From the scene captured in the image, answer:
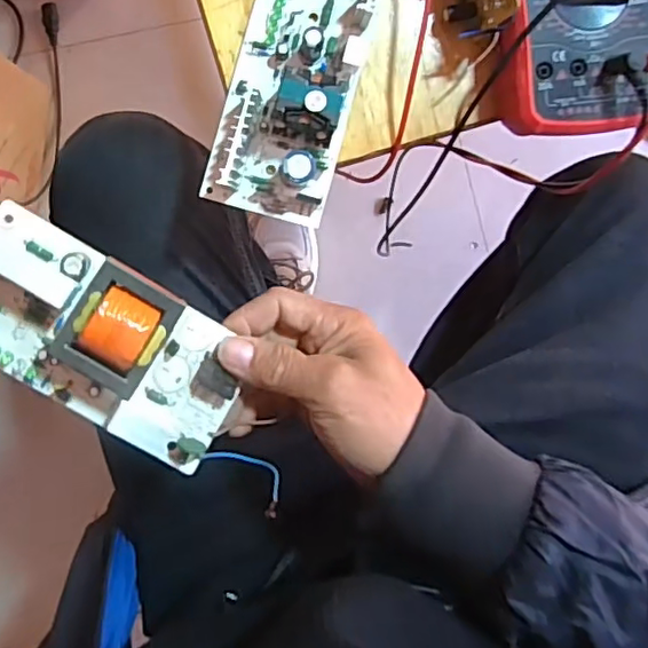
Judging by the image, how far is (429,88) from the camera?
37.7 centimetres

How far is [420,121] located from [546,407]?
24.1 cm

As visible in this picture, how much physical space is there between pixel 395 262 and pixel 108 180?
0.571 m

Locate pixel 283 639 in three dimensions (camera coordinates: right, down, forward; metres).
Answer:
(-0.021, 0.136, 0.337)

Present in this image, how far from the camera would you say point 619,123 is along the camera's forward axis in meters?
0.353

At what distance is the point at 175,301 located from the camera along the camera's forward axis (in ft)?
1.115

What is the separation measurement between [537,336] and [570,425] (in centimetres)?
6.7

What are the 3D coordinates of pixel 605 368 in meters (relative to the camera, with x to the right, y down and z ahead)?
(0.206, 0.025, 0.522)

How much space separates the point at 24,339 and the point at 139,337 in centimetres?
7.3

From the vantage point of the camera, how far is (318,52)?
1.181 feet

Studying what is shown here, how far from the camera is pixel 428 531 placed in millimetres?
366

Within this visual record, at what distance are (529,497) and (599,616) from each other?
52 millimetres

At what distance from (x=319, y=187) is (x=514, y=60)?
0.422ft

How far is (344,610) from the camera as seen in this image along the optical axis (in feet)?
1.050

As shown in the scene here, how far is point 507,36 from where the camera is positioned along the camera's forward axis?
0.344m

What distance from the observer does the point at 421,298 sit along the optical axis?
3.151 ft

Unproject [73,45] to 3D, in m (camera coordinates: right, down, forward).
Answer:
(-0.361, -0.400, 0.854)

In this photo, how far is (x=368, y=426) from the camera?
351 millimetres
